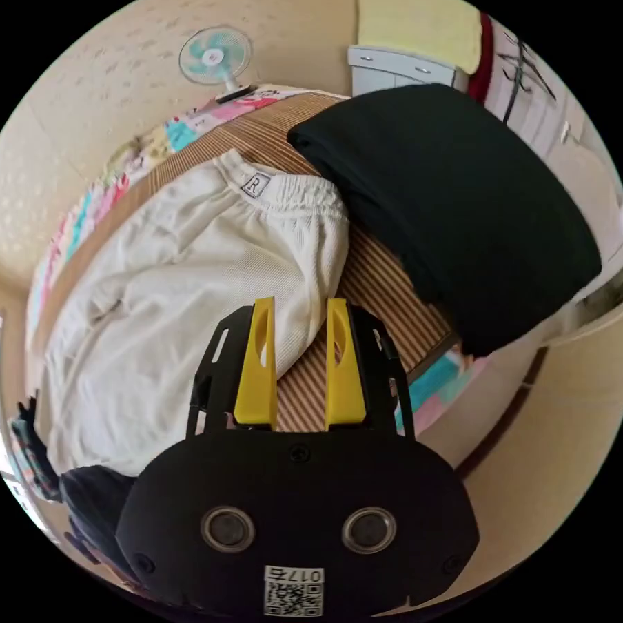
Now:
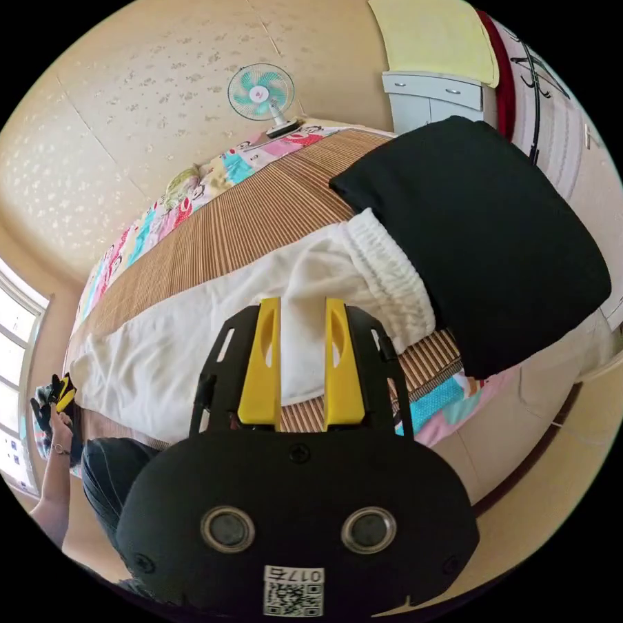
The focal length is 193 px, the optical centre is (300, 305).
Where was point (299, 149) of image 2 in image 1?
[251, 112]
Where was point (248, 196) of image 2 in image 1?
[191, 162]
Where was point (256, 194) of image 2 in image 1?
[200, 159]
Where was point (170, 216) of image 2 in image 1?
[107, 195]
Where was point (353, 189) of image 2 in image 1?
[324, 138]
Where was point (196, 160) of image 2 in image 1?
[137, 132]
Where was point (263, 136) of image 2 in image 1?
[212, 101]
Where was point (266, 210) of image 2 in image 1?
hidden
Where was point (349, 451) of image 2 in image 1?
on the gripper
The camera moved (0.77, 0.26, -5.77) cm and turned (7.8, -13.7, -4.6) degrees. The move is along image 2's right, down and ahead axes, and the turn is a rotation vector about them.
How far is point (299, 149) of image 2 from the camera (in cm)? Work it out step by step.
Match in image 1: (251, 112)
Lens distortion: too large to triangulate
Depth by eye ~ 64.6 cm
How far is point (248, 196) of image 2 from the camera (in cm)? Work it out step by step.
Match in image 1: (191, 162)
Lens distortion: too large to triangulate
Depth by eye ~ 57.0 cm
